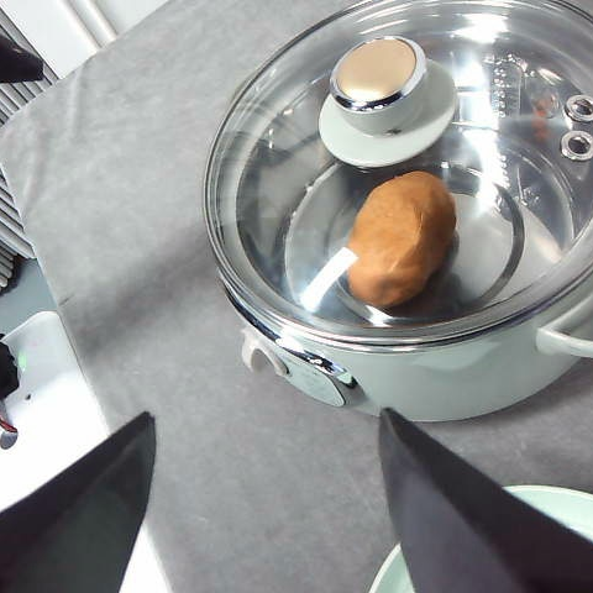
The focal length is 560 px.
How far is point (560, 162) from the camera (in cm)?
32.9
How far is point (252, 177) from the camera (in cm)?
38.2
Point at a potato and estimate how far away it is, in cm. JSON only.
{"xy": [404, 227], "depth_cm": 33.1}
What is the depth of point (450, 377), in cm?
28.4
